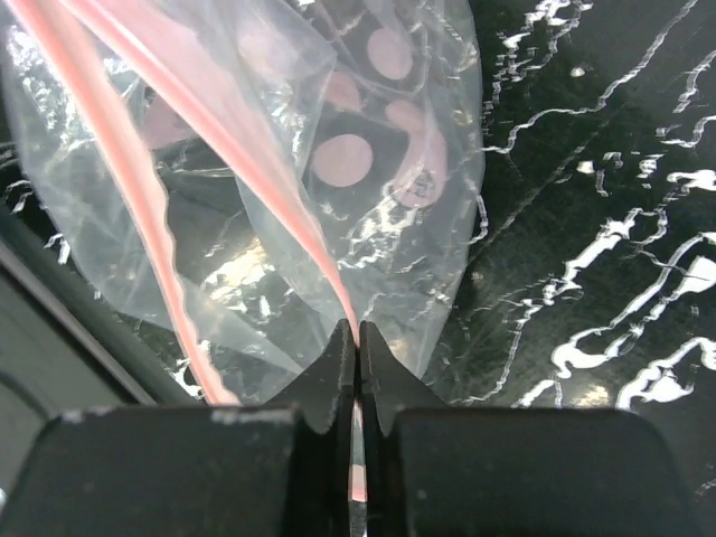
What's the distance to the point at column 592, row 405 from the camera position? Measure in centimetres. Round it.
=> 24 cm
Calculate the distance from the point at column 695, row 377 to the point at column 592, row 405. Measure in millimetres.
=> 53 mm
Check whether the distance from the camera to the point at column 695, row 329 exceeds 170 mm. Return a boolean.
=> true
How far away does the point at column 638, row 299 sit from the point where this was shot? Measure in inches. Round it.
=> 9 in
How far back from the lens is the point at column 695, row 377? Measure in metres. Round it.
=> 0.23 m
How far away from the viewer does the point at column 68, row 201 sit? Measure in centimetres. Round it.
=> 29 cm
